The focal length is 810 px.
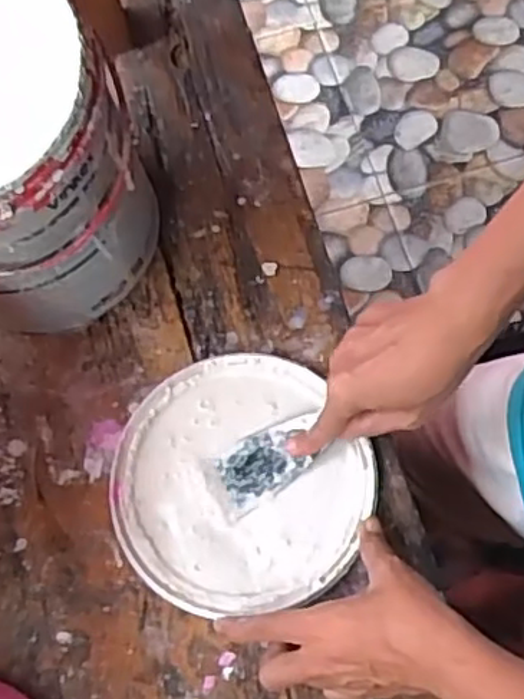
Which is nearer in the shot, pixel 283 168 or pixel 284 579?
pixel 284 579

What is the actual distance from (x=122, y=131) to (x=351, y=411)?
22.6cm

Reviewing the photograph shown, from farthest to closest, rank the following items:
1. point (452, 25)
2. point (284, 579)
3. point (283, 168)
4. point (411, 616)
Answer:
point (452, 25), point (283, 168), point (284, 579), point (411, 616)

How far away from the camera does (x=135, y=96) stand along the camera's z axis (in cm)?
67.4

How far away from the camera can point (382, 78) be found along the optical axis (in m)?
1.530

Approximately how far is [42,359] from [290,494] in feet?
0.692

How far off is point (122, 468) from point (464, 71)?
1237 millimetres

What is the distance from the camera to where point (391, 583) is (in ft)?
1.537

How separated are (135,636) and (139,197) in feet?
1.046

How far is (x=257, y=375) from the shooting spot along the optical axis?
0.583 metres

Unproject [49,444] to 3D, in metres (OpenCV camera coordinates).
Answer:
(-0.152, 0.068, 0.588)

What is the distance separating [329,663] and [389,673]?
0.125 ft

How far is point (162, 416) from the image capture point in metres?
0.578

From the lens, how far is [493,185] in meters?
1.444

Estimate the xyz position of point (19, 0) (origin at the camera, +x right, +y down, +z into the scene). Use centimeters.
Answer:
(-16.7, -24.1, 57.0)

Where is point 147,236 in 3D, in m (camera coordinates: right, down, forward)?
(-0.086, -0.085, 0.614)

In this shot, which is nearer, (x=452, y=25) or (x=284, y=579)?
(x=284, y=579)

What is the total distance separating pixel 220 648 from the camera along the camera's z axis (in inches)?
21.02

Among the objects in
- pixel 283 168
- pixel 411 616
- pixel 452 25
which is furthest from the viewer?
pixel 452 25

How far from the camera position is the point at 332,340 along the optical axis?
1.956 feet

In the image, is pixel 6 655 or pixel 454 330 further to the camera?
pixel 6 655

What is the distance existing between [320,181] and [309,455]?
100.7 cm

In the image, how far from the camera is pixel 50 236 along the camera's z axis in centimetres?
49.5
